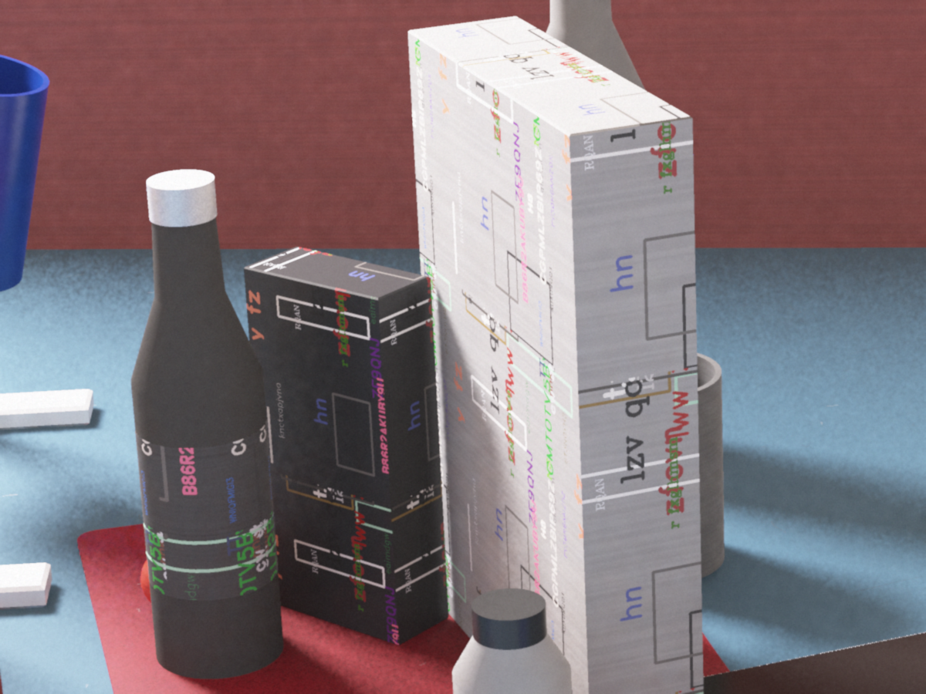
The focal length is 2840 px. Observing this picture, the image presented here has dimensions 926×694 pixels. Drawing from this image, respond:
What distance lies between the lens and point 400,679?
4.264 ft

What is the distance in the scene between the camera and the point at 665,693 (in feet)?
3.943

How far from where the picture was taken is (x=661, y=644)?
46.98 inches

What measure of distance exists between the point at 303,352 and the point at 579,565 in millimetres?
205

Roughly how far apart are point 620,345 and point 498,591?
0.367 feet

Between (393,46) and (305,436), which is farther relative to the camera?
(393,46)

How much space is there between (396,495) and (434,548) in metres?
0.044

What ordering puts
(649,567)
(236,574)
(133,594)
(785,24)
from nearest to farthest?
(649,567), (236,574), (133,594), (785,24)

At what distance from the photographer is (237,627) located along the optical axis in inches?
51.29

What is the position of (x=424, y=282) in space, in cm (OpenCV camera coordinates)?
(-1.7, -2.9, 129.5)

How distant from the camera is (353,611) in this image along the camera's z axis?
134.5 centimetres

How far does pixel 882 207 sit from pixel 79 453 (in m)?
0.573

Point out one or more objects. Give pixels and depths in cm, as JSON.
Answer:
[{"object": "box", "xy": [352, 439], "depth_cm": 131.1}]

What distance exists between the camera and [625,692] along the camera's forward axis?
119.5 cm

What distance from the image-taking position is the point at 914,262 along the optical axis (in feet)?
5.986

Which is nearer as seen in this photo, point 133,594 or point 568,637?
point 568,637

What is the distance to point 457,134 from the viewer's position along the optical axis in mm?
1234

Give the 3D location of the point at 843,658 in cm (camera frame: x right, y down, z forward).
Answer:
(17.1, 14.1, 128.0)
